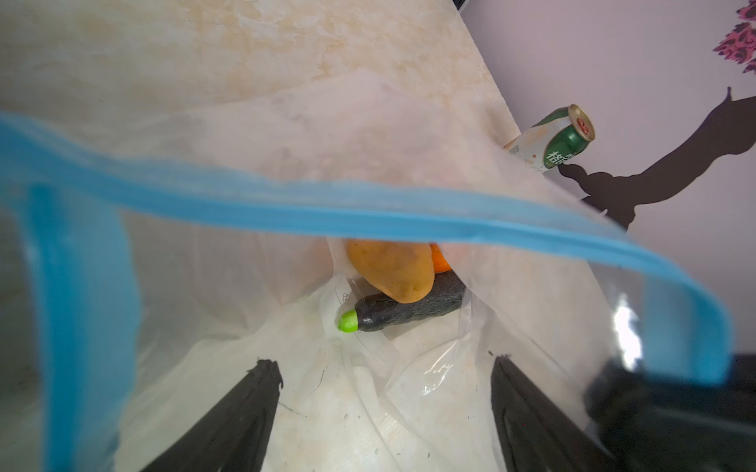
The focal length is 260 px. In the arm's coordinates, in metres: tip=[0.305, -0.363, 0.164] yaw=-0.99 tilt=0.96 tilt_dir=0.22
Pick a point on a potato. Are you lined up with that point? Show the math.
Potato: at (393, 270)
Going straight down, the gripper lands at: (296, 361)
Gap right in the image ~ 0.058 m
Gap up in the image ~ 0.064 m
Image right, in the arm's axes = (cos(yaw), sin(yaw)) = (cos(-0.99), sin(-0.99)) = (0.549, -0.836)
Image up, in the arm's axes = (-sin(yaw), cos(yaw)) = (0.836, 0.549)
Move = gap right * image right + gap up * image up = 0.058 * (0.549, -0.836) + 0.064 * (0.836, 0.549) = (0.085, -0.013) m
Goal = tip + move = (0.305, -0.363) + (0.085, -0.013) = (0.390, -0.376) m
Length of the move = sqrt(0.085**2 + (-0.013)**2) = 0.086 m
Lined up (within 0.02 m)? 0.086 >= 0.02, so no
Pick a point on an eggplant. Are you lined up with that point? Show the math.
Eggplant: at (408, 311)
Going straight down, the gripper lands at: (296, 361)
Gap right in the image ~ 0.089 m
Gap up in the image ~ 0.037 m
Image right, in the arm's axes = (cos(yaw), sin(yaw)) = (cos(-0.99), sin(-0.99)) = (0.549, -0.836)
Image up, in the arm's axes = (-sin(yaw), cos(yaw)) = (0.836, 0.549)
Move = gap right * image right + gap up * image up = 0.089 * (0.549, -0.836) + 0.037 * (0.836, 0.549) = (0.080, -0.054) m
Goal = tip + move = (0.305, -0.363) + (0.080, -0.054) = (0.385, -0.417) m
Length of the move = sqrt(0.080**2 + (-0.054)**2) = 0.097 m
Lined up (within 0.02 m)? 0.097 >= 0.02, so no
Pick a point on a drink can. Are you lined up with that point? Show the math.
Drink can: at (552, 142)
Going straight down, the gripper lands at: (296, 361)
Gap right in the image ~ 0.291 m
Gap up in the image ~ 0.247 m
Image right, in the arm's axes = (cos(yaw), sin(yaw)) = (cos(-0.99), sin(-0.99)) = (0.549, -0.836)
Image up, in the arm's axes = (-sin(yaw), cos(yaw)) = (0.836, 0.549)
Move = gap right * image right + gap up * image up = 0.291 * (0.549, -0.836) + 0.247 * (0.836, 0.549) = (0.366, -0.108) m
Goal = tip + move = (0.305, -0.363) + (0.366, -0.108) = (0.671, -0.471) m
Length of the move = sqrt(0.366**2 + (-0.108)**2) = 0.382 m
Lined up (within 0.02 m)? 0.382 >= 0.02, so no
